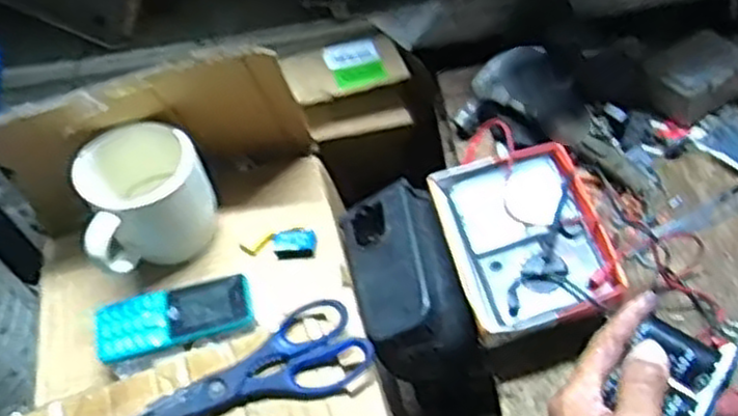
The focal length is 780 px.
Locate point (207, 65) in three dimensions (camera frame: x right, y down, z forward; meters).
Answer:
(-0.126, -0.112, 0.658)

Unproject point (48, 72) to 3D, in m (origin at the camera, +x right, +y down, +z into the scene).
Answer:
(-0.328, -0.137, 0.874)

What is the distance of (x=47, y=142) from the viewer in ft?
2.211

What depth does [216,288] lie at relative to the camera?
26.71 inches

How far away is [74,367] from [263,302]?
168 mm

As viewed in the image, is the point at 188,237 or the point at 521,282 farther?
the point at 188,237

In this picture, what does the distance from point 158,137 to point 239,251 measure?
0.118 metres

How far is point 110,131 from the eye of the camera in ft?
2.234

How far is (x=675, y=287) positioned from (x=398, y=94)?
14.20 inches

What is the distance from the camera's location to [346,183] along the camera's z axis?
0.899m

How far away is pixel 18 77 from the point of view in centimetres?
87.4

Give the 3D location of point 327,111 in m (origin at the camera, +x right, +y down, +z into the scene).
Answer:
(-0.039, -0.097, 0.823)

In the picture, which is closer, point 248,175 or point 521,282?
point 521,282

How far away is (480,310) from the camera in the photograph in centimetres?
63.1

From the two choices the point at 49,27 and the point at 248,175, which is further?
the point at 49,27

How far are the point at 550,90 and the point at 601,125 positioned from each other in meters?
0.071

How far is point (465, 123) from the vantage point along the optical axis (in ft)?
2.589

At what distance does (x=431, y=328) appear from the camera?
2.143ft

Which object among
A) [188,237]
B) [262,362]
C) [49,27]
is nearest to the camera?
[262,362]

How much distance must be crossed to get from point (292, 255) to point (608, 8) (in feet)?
1.547

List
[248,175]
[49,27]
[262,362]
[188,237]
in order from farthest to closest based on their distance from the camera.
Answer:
[49,27], [248,175], [188,237], [262,362]

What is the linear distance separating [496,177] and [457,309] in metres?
0.131

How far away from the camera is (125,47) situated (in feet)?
2.967
